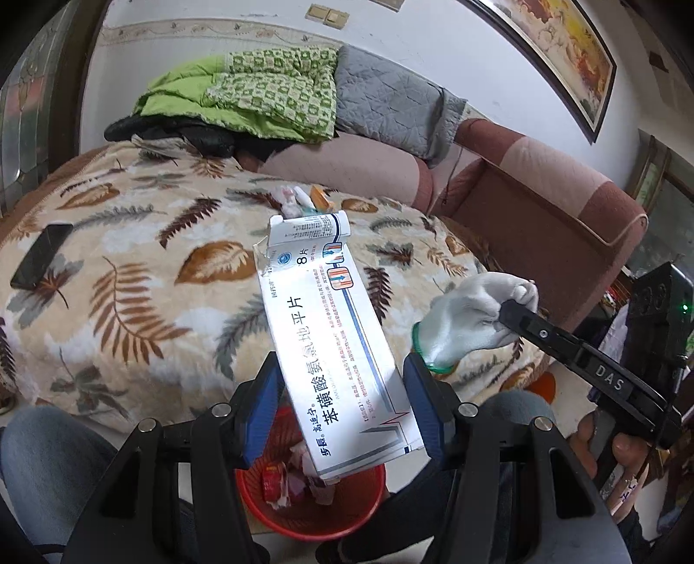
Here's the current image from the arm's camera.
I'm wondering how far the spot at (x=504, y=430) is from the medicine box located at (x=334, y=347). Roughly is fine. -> 0.08 m
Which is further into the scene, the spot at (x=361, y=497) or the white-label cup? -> white-label cup not found
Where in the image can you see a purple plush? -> not in the image
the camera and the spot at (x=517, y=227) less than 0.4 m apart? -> no
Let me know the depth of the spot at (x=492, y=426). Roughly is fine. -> 0.07 m
